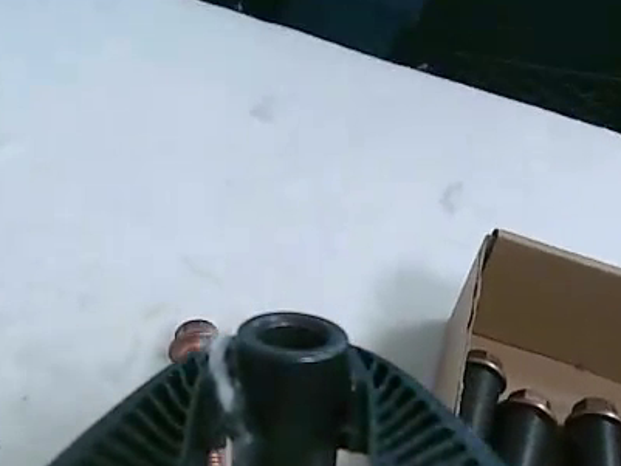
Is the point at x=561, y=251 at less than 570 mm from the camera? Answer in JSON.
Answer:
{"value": true}
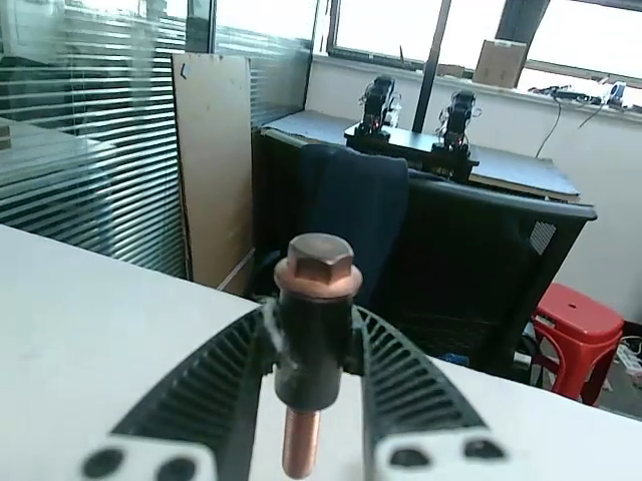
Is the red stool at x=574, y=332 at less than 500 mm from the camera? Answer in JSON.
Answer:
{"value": false}
